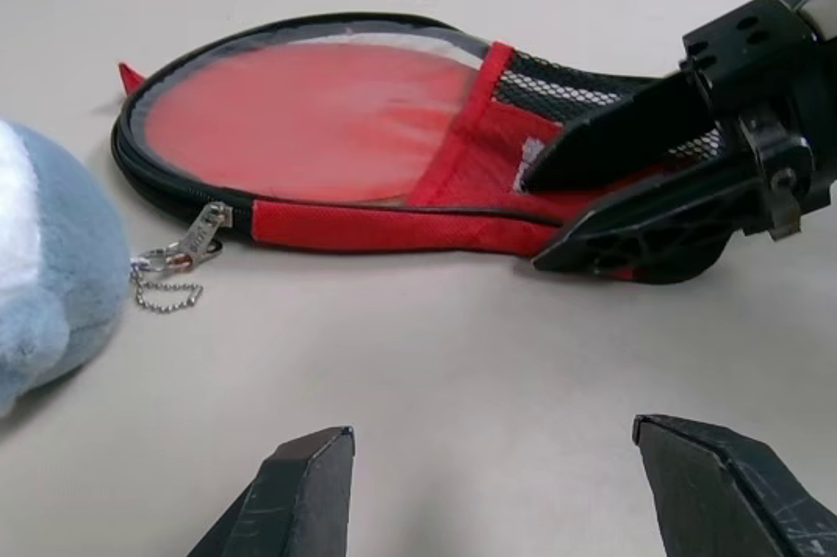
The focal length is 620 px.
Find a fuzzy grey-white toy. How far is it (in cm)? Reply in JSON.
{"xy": [33, 249], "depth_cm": 15.1}
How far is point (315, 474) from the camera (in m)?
0.079
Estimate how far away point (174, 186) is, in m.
0.216
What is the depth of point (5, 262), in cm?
14.6
